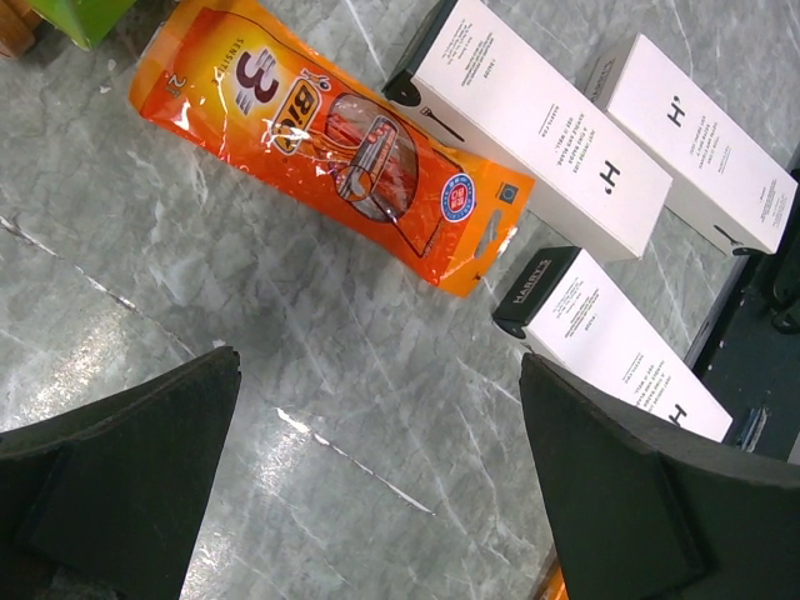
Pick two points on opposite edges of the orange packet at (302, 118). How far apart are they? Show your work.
Real span ≈ 18.6 cm
Edges: (157, 34), (509, 238)
Apparent span = √((509 − 157)² + (238 − 34)²) = 407 px
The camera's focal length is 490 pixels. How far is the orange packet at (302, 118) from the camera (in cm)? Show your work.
Distance = focal length × real span ÷ apparent span = 490 × 18.6 ÷ 407 = 22.4 cm
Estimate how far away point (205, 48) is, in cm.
20.6
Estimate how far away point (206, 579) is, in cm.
22.6
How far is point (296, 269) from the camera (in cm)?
24.0
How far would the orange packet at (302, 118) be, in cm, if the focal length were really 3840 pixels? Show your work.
Distance = focal length × real span ÷ apparent span = 3840 × 18.6 ÷ 407 = 175.5 cm
